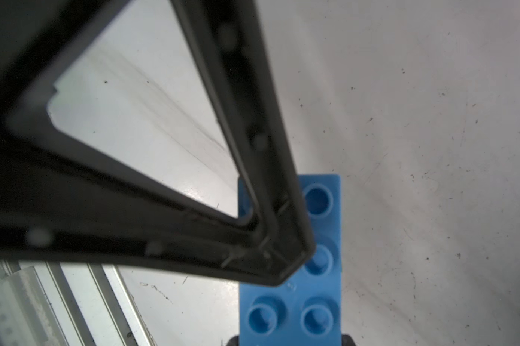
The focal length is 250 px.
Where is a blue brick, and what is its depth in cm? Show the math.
Position in the image: (289, 316)
Opposite edges: (239, 286), (340, 286)
Size in pixels = 340 − 239 = 101 px
Actual size ≈ 3.1 cm
Depth = focal length × actual size ÷ size in pixels = 250 × 3.1 ÷ 101 = 7.7 cm
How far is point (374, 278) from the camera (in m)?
0.172
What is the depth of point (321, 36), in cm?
17.6
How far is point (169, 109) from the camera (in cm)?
18.4
